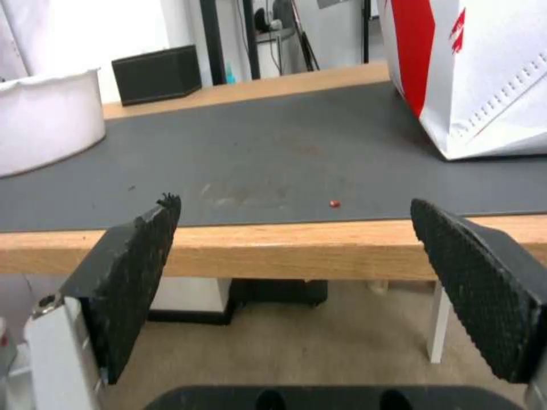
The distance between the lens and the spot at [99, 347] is 7.3 centimetres.
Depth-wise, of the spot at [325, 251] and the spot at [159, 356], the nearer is the spot at [325, 251].
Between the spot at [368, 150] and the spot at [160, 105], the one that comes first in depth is the spot at [368, 150].
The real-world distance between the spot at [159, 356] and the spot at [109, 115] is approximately 79.2 centimetres.
